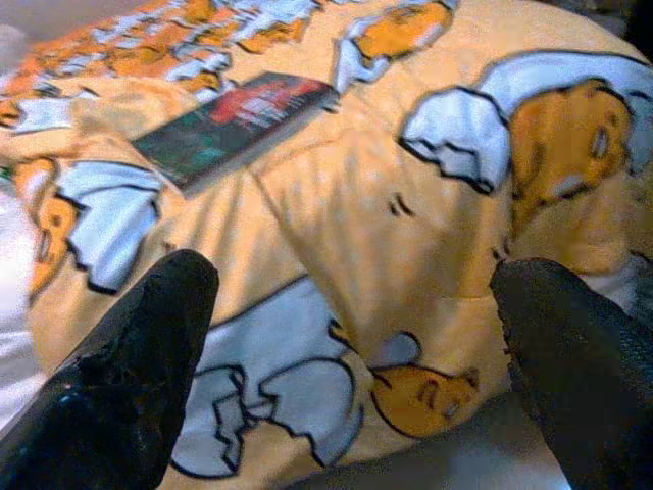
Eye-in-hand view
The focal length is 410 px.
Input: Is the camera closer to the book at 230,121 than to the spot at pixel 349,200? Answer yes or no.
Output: No.
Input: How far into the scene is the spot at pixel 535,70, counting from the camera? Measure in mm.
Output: 417 mm.
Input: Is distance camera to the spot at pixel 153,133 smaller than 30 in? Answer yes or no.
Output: Yes.
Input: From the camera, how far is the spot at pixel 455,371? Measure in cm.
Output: 50.8 cm.
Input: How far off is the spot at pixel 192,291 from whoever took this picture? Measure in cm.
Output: 8.8 cm.
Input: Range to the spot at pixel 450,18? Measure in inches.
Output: 20.1 in.
